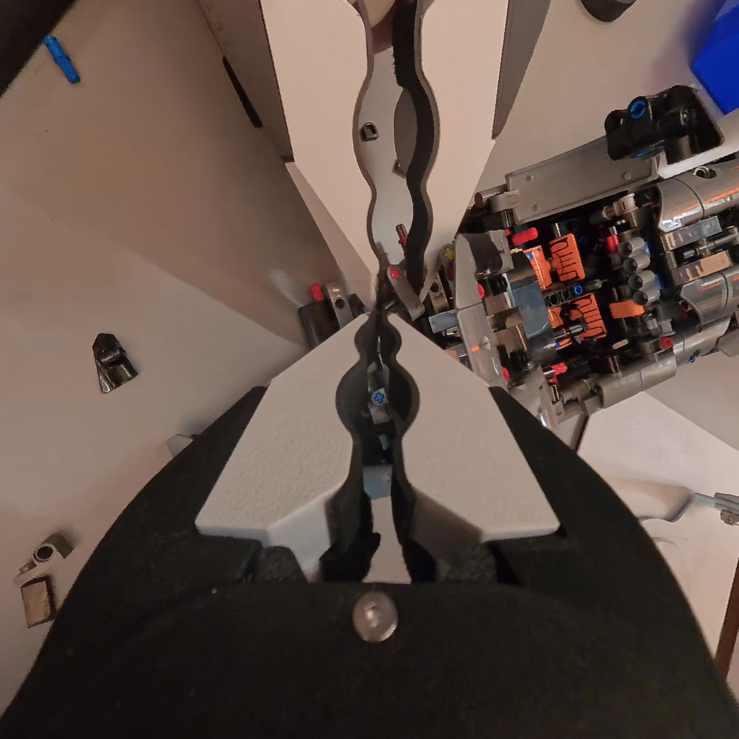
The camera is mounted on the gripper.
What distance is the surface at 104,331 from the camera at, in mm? 162 millimetres.
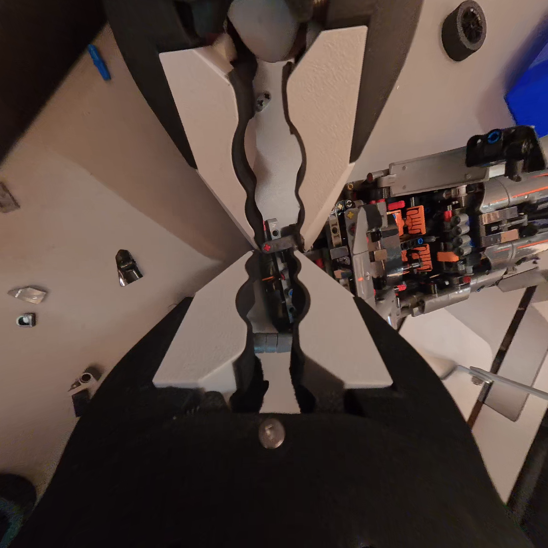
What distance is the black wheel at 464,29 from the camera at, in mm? 221 millimetres.
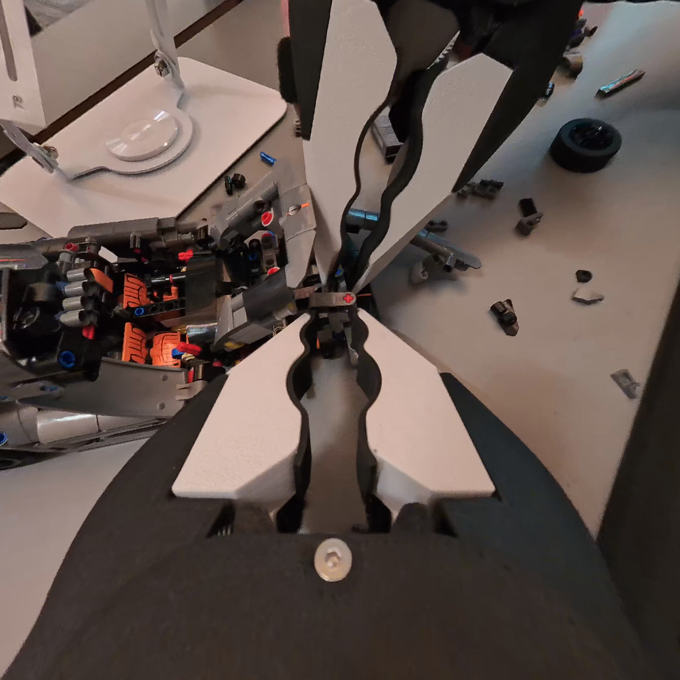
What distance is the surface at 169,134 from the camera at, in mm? 264 millimetres.
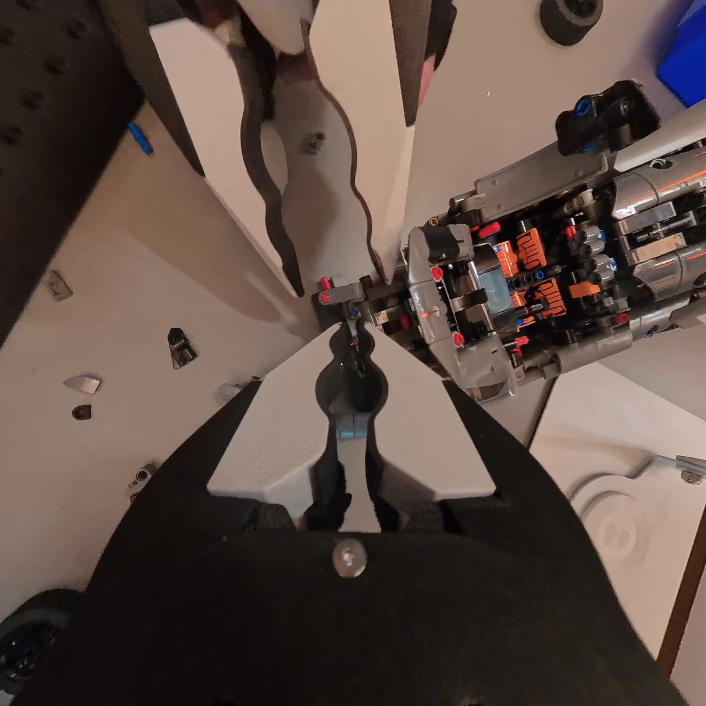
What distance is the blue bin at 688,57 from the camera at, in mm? 227 millimetres.
